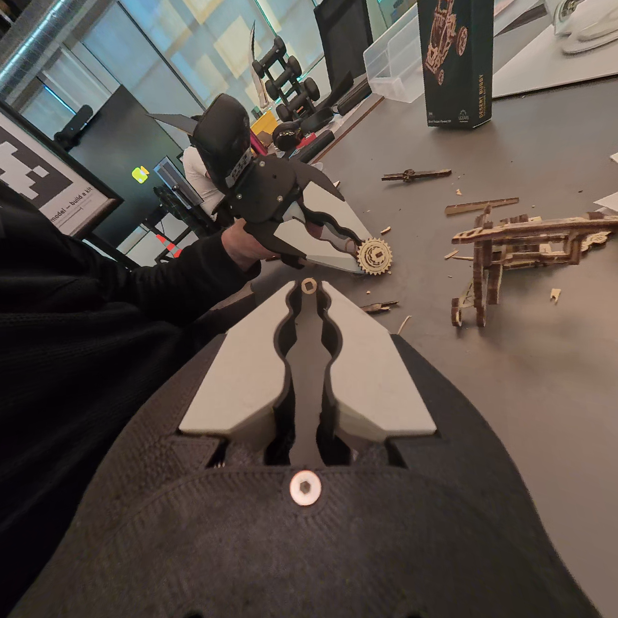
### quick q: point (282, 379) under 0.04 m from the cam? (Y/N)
N

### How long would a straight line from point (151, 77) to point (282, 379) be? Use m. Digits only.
5.59

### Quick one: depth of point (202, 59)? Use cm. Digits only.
387

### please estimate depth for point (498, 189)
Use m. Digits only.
0.22

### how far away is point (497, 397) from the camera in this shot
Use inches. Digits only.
5

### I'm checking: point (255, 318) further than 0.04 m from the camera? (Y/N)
Y

